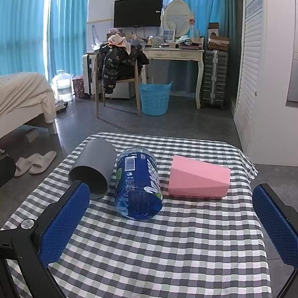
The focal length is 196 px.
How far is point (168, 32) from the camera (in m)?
2.411
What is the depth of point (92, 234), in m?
0.236
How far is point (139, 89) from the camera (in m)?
2.032
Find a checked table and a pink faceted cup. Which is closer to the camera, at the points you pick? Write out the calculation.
Checked table: pixel (172, 256), depth ~ 21.2 cm
Pink faceted cup: pixel (197, 177), depth ~ 29.7 cm
Compare the depths: 21.2 < 29.7
Closer to the camera: checked table
